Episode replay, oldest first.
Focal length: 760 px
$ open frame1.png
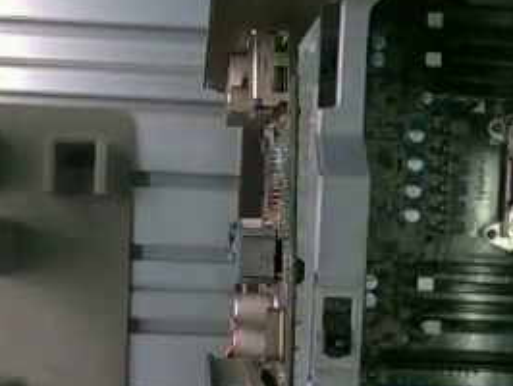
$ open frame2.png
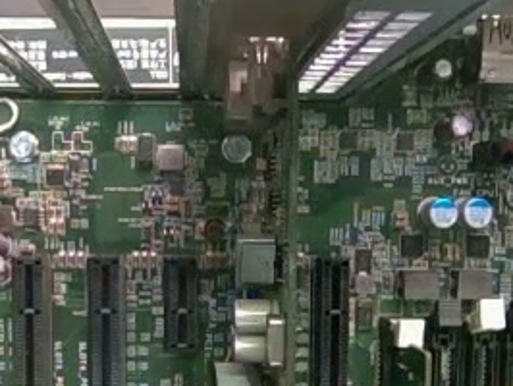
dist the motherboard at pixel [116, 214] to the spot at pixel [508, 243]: 110mm
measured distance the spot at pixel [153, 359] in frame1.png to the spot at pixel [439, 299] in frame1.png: 156mm
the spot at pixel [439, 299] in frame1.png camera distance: 402mm
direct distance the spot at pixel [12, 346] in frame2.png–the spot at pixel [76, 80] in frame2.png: 74mm
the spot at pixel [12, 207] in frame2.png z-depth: 205mm
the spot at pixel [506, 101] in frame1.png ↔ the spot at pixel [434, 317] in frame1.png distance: 120mm
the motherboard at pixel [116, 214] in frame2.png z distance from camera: 208mm
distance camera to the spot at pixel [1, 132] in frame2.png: 206mm
